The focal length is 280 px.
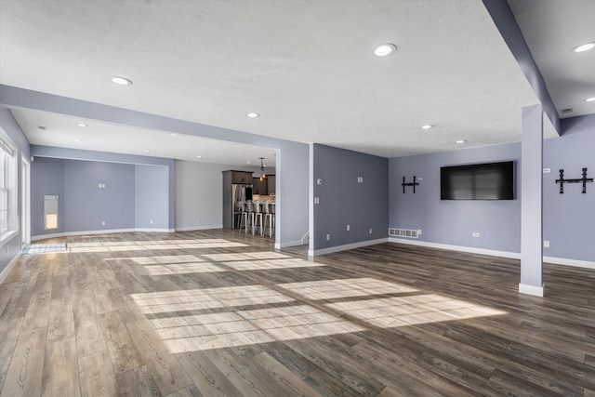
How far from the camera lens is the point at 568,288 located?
144 inches

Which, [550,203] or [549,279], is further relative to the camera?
[550,203]

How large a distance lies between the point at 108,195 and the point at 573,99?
1157 centimetres

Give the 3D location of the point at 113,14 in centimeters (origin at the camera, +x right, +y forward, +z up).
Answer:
(-115, 174, 116)

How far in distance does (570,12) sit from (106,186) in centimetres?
1103

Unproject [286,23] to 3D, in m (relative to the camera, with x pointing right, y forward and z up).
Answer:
(-0.07, 1.82, 1.15)

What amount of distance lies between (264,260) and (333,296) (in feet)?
7.09

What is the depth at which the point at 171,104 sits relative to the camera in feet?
11.4

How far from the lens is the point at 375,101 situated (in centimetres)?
330

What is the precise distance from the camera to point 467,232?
6324 mm

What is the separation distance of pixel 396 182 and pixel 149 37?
6.85m

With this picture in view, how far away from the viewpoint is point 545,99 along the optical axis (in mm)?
3424

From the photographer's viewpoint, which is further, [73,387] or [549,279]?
[549,279]

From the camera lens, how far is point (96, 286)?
12.2ft

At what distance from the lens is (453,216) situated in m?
6.53

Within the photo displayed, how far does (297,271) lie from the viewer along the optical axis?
14.8 feet

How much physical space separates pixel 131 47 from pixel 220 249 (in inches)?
192

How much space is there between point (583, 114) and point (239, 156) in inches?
309

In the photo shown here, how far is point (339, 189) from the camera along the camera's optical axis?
637 centimetres

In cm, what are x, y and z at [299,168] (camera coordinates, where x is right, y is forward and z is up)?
(6, 664, 71)

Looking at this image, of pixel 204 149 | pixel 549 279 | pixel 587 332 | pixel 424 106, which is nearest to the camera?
pixel 587 332

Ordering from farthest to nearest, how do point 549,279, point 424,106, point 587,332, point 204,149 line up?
point 204,149 → point 549,279 → point 424,106 → point 587,332

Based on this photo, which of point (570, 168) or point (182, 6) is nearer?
point (182, 6)
